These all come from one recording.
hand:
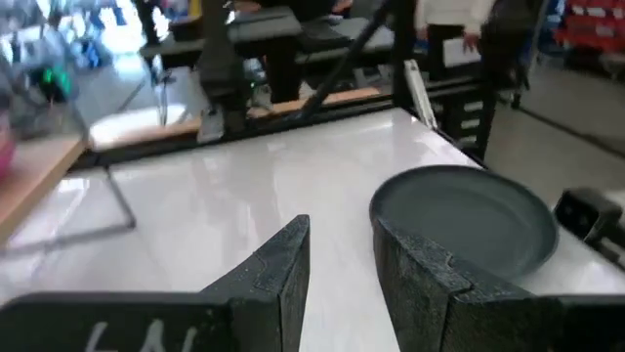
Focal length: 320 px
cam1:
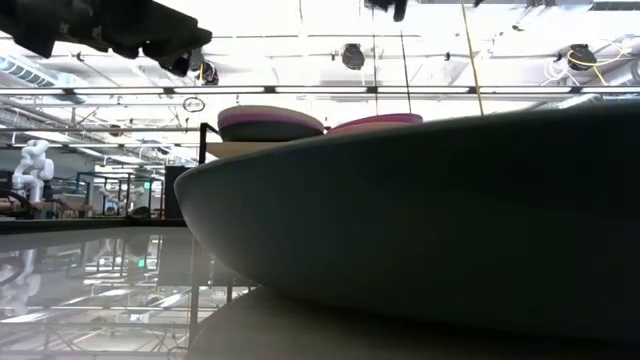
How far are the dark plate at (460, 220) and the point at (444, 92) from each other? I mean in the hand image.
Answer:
0.46 m
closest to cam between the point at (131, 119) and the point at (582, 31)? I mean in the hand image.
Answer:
The point at (131, 119)
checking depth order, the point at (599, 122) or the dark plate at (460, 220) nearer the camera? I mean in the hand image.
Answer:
The dark plate at (460, 220)
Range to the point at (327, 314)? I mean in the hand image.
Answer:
0.31 m
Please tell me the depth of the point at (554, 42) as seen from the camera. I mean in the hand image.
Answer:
3.45 m
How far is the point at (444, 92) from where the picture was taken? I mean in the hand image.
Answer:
0.74 m
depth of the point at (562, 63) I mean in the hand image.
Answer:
3.43 m
